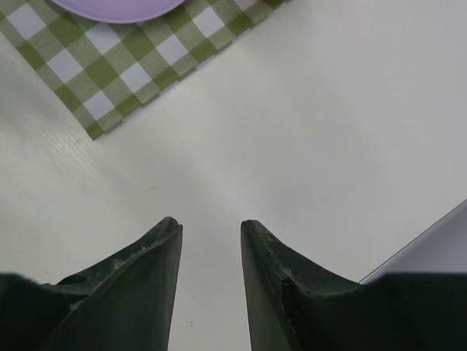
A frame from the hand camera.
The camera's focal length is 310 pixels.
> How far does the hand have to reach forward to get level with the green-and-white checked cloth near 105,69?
about 210 millimetres
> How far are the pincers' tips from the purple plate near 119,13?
about 250 millimetres
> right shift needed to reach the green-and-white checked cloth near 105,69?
no
